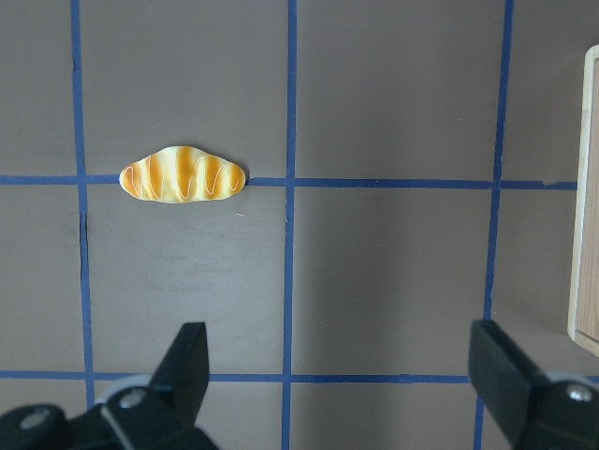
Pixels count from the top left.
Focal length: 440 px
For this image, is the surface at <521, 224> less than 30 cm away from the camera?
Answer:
No.
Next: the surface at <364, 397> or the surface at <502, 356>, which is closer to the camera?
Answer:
The surface at <502, 356>.
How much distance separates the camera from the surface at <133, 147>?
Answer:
Approximately 49.7 cm.
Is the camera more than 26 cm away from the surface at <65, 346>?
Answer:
Yes.
